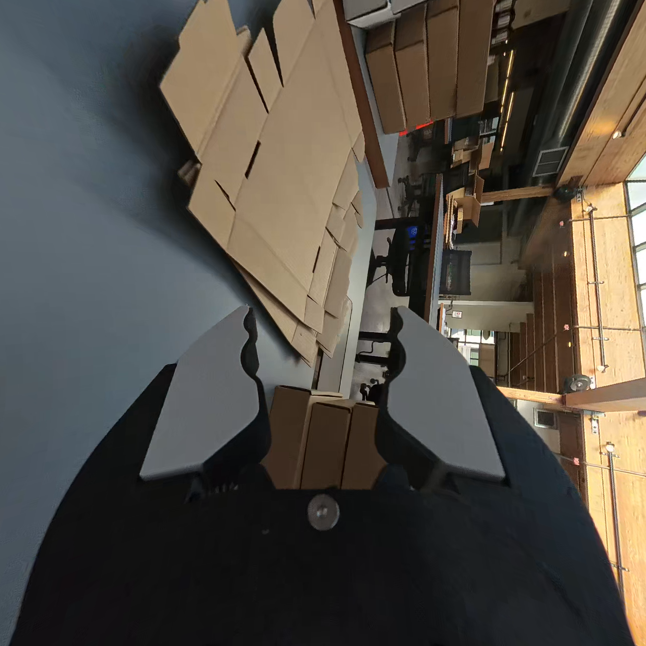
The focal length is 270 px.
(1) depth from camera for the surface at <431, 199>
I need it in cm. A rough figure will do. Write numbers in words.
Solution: One hundred ninety-four centimetres.
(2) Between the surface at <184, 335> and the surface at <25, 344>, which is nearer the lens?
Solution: The surface at <25, 344>.
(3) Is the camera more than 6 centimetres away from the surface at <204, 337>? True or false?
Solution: True.
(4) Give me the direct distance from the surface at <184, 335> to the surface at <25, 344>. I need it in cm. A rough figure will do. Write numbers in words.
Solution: Eight centimetres.
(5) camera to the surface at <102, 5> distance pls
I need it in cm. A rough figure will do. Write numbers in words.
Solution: Fourteen centimetres.
